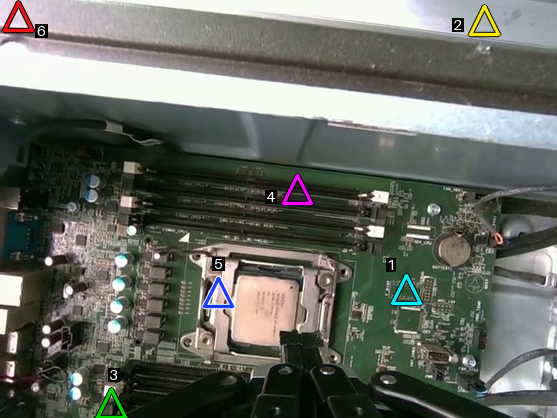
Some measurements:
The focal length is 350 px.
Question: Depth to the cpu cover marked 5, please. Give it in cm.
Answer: ~21.1 centimetres

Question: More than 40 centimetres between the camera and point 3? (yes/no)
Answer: no

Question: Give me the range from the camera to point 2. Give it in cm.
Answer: ~23.3 centimetres

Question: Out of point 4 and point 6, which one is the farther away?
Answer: point 4

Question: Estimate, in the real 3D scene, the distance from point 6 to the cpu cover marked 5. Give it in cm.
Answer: ~16.9 centimetres

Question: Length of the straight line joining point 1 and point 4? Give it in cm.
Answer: ~9.5 centimetres

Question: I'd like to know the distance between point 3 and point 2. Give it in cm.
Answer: ~34.5 centimetres

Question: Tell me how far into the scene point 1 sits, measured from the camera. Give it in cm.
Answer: ~21.9 centimetres

